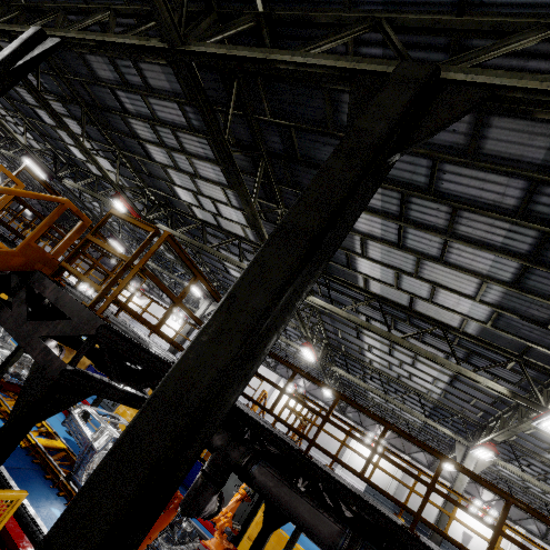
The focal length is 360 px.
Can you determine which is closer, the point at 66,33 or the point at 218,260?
the point at 66,33

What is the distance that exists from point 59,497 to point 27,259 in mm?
6953

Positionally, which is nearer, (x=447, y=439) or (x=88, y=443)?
(x=88, y=443)

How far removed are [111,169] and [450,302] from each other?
48.5ft

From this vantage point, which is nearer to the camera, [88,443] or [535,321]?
[535,321]

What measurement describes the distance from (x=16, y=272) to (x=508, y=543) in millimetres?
32812

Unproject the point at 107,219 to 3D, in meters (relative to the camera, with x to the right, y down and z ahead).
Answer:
(-2.44, -0.79, 5.13)

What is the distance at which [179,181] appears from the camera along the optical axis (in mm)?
12780

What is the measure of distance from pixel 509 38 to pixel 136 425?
16.3 ft

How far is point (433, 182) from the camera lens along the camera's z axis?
20.6ft

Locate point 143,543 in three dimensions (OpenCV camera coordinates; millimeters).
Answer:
(-2306, 4719, 5942)

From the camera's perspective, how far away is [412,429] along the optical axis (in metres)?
23.8

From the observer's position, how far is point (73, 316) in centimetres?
419

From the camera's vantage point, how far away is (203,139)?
955cm

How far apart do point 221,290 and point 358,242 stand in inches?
592

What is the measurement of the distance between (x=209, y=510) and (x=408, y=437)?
3.78 metres

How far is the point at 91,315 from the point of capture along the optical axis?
4138 millimetres

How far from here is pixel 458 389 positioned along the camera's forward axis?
1331 centimetres

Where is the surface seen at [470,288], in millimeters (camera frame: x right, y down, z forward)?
(4383, 321, 8108)

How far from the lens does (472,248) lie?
707cm

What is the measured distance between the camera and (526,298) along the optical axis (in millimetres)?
7335

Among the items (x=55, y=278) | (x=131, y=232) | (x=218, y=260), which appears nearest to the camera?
(x=55, y=278)

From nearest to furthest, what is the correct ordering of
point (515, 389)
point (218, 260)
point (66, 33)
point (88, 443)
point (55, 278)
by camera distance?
point (55, 278), point (66, 33), point (88, 443), point (515, 389), point (218, 260)
